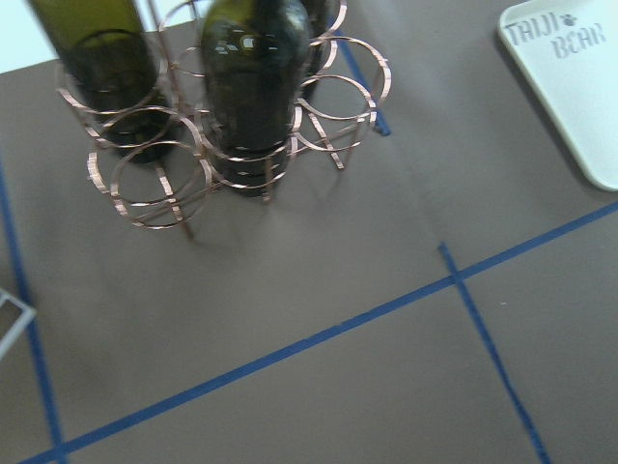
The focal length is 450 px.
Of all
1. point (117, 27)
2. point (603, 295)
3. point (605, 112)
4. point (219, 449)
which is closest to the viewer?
point (117, 27)

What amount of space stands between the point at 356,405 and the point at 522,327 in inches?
7.46

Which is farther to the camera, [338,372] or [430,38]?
[430,38]

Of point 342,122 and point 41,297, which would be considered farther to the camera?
point 342,122

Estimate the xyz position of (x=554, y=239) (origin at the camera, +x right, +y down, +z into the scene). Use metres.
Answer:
(0.268, 0.005, 0.491)

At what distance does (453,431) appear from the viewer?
424 mm

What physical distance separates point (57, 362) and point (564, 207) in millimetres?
545

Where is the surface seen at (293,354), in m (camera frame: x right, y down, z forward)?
(-0.016, 0.115, 0.432)

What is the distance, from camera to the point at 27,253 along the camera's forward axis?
0.43 m

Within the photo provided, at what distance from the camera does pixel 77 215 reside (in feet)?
1.48

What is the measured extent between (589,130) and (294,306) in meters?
0.41

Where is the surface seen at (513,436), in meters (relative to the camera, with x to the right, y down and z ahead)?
(0.195, 0.193, 0.428)

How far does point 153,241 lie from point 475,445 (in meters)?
0.37

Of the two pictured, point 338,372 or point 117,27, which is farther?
point 338,372

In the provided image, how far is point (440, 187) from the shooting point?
1.629ft

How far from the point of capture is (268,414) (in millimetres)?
414

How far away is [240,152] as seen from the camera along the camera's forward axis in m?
0.39

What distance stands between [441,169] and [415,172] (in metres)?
0.03

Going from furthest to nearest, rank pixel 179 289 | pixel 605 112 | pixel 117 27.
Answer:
pixel 605 112, pixel 179 289, pixel 117 27

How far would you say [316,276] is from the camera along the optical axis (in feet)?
1.49

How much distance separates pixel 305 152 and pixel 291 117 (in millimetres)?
130

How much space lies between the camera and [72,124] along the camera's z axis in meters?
0.48

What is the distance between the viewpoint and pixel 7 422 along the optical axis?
15.40 inches
